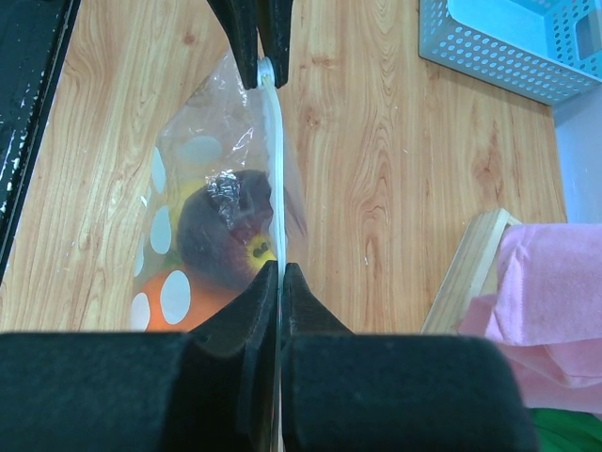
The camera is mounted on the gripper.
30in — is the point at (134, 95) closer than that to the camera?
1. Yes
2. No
1

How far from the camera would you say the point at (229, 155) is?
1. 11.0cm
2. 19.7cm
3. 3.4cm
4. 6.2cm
2

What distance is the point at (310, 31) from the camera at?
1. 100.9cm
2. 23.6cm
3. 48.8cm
3

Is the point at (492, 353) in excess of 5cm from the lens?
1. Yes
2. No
2

